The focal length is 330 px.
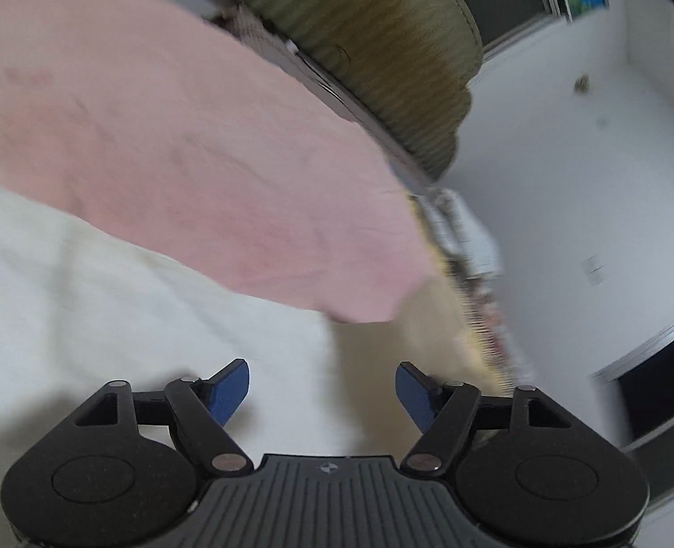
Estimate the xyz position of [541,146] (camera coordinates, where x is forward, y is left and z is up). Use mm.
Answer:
(1787, -1353, 860)

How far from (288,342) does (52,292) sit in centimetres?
15.9

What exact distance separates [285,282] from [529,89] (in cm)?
221.6

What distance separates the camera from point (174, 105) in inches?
10.17

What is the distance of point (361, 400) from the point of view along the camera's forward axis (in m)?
0.266

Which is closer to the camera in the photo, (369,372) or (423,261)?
(369,372)

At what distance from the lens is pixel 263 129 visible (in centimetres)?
37.5

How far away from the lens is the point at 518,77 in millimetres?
1535

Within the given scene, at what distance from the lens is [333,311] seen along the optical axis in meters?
0.297

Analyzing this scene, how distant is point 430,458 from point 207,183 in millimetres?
249

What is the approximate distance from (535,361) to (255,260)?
1.866 meters

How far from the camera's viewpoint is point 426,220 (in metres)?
1.025

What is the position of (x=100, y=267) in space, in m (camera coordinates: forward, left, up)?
(0.135, 0.118, 0.005)

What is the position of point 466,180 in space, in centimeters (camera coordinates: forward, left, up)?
(208.8, -88.2, 64.5)

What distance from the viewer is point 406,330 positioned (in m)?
0.410

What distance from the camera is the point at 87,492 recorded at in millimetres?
40

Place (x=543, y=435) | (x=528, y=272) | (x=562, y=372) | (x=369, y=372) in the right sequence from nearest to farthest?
(x=543, y=435), (x=369, y=372), (x=562, y=372), (x=528, y=272)

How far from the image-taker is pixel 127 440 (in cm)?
5.8

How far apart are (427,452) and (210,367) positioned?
0.135 metres

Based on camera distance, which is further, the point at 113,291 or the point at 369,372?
the point at 369,372

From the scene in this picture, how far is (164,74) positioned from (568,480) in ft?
1.314

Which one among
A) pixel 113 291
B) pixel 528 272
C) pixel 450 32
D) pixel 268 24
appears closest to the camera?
pixel 113 291

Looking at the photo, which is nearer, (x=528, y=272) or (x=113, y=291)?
(x=113, y=291)
